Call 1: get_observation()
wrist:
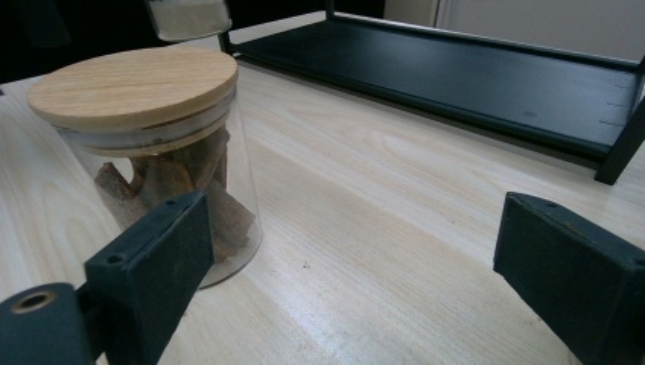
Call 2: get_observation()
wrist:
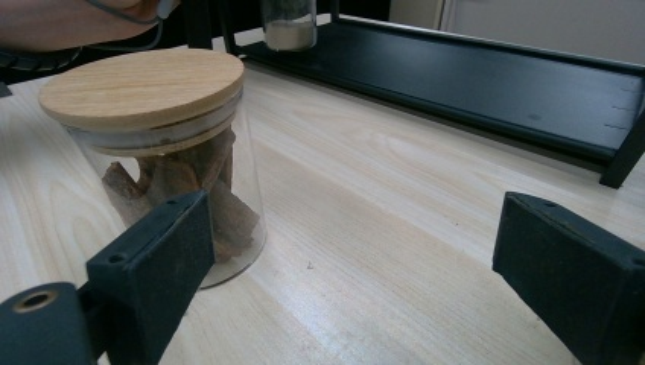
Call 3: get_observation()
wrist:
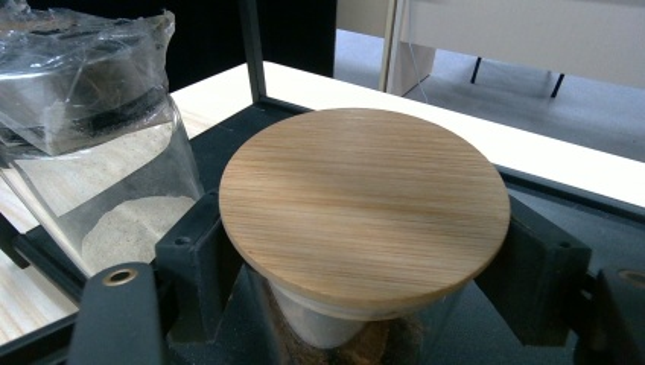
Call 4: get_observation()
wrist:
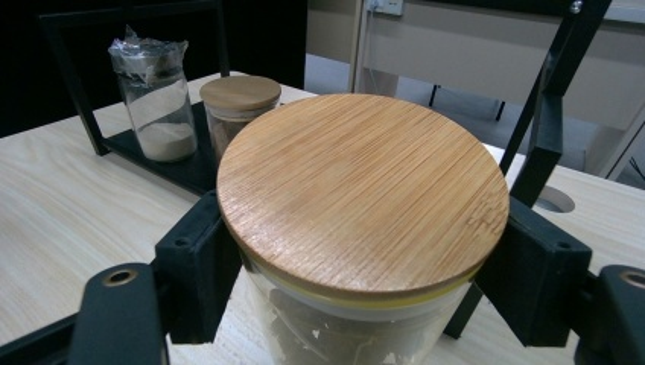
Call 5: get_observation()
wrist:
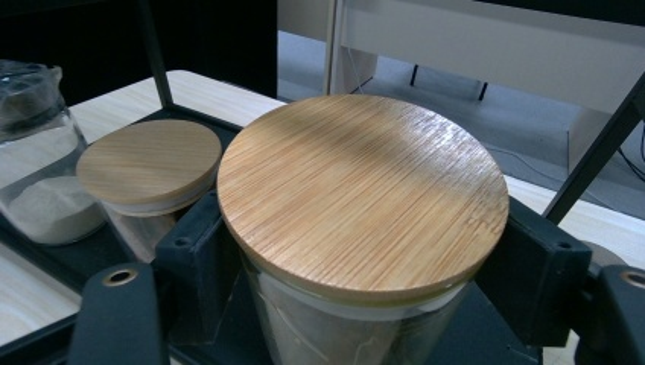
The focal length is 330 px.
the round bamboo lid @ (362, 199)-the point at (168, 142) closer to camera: The round bamboo lid @ (362, 199).
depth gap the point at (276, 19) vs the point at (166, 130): 106 cm.
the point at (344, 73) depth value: 175 cm.
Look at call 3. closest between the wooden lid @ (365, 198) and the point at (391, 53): The wooden lid @ (365, 198).
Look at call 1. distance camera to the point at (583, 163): 22 cm.
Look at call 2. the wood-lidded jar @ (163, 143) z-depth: 10 cm.
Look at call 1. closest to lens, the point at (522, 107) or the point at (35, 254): The point at (35, 254).
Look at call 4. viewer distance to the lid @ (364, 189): 7 cm.
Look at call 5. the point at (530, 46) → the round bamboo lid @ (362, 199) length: 146 cm.
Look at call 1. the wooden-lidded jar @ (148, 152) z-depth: 10 cm.
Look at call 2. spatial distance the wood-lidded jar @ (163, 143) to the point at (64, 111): 3 cm.
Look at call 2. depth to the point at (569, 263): 7 cm.
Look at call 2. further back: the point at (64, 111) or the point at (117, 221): The point at (117, 221).
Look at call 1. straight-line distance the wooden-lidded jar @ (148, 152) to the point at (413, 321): 12 cm.
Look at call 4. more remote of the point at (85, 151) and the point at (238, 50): The point at (238, 50).
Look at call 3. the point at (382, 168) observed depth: 8 cm.
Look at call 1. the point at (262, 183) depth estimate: 21 cm.
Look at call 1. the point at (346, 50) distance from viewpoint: 39 cm.
